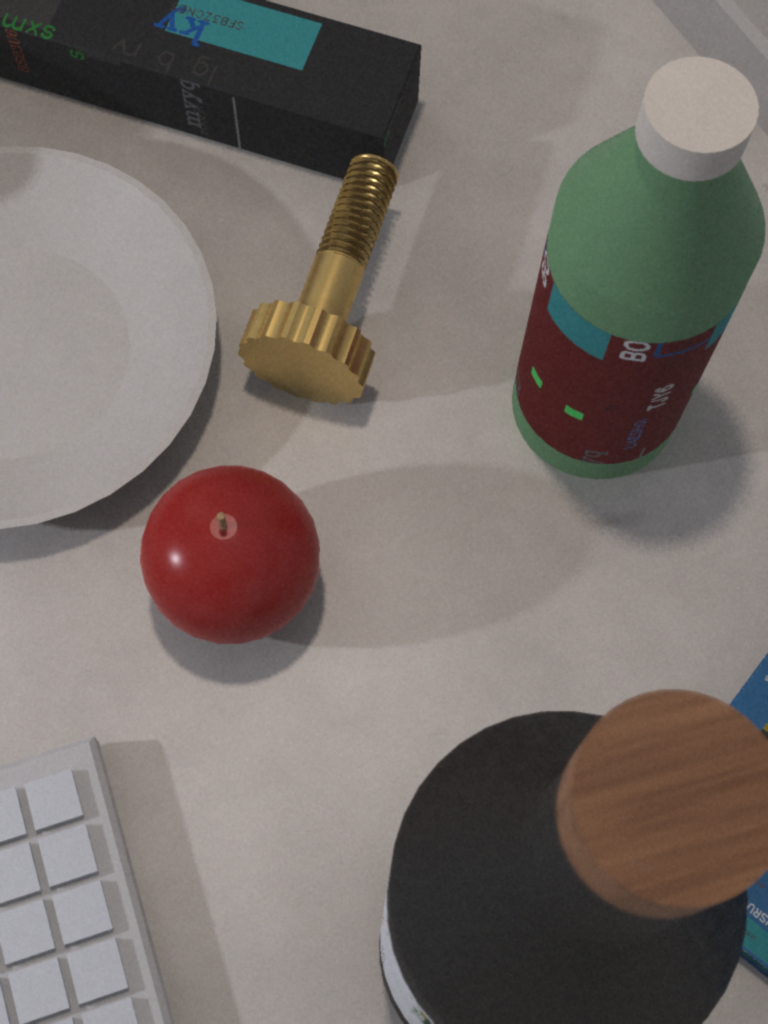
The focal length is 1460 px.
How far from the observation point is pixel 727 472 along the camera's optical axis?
545 millimetres

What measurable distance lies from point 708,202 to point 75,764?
0.271 m

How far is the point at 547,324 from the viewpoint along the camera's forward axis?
0.468 meters

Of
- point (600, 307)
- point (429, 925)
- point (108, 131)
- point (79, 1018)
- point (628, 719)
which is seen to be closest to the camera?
point (628, 719)

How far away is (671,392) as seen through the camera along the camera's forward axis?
47.9cm

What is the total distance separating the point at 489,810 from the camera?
0.913ft

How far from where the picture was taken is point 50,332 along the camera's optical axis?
55.6cm

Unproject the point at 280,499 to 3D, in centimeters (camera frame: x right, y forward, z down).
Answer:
(-3.4, 48.5, -0.4)

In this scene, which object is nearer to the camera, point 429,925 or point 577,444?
point 429,925

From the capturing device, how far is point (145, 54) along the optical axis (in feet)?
1.843

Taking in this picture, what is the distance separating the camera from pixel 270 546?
0.476 metres

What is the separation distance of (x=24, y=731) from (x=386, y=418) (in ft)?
0.569

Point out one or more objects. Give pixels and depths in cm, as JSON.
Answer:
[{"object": "bottle", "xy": [641, 274], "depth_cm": 41.5}]

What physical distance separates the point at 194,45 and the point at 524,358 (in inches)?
7.22

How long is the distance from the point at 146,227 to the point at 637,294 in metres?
0.219

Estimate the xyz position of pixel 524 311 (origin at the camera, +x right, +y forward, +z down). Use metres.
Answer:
(0.055, 0.567, -0.078)

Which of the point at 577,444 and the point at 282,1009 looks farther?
the point at 577,444

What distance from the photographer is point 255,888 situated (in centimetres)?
48.9
